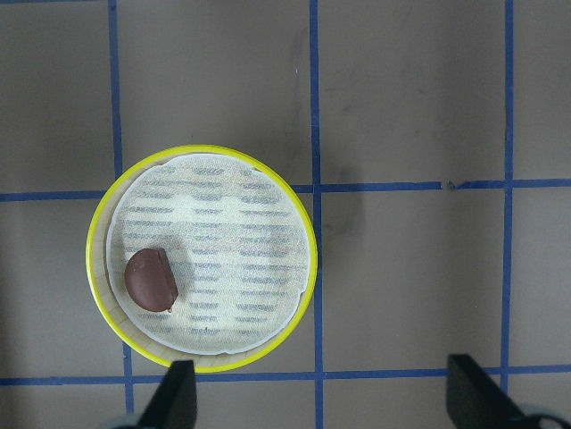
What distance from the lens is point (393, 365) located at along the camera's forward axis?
527 millimetres

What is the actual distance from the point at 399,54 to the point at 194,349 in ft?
1.363

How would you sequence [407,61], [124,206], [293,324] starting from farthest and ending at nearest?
[407,61] > [124,206] > [293,324]

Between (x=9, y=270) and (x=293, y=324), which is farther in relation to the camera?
(x=9, y=270)

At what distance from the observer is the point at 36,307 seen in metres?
0.523

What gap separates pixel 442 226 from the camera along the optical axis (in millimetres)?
515

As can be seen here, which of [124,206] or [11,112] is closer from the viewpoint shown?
[124,206]

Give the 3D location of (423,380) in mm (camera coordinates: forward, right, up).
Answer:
(529, 170, -216)

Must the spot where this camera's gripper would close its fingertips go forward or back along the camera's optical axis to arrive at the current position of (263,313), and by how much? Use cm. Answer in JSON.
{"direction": "forward", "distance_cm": 27.2}

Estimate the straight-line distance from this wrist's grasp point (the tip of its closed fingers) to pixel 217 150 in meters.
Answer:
0.276

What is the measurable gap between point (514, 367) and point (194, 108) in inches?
20.51

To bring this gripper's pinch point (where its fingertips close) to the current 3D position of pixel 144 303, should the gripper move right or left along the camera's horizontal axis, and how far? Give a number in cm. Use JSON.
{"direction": "left", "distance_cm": 15.4}

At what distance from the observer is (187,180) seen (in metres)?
0.424

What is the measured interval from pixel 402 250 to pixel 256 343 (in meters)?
0.215

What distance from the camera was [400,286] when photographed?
52.0 cm

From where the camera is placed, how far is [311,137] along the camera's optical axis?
50.7 cm

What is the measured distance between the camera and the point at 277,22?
497 mm

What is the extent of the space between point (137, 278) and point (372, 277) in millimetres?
279

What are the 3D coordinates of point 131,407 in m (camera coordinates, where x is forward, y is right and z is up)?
(0.532, -0.206, -0.252)

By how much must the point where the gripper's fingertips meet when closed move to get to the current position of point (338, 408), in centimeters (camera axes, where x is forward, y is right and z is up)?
(37.2, 5.1, -19.4)

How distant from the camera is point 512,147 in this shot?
50.7 cm

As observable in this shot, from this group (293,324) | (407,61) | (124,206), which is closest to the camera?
(293,324)

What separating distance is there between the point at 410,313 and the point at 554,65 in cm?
35.1

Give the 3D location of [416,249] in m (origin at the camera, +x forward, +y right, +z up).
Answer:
(0.517, 0.157, -0.048)

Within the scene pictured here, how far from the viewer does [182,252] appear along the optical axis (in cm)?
43.1

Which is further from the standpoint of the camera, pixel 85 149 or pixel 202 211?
pixel 85 149

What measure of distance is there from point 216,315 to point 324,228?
0.557 ft
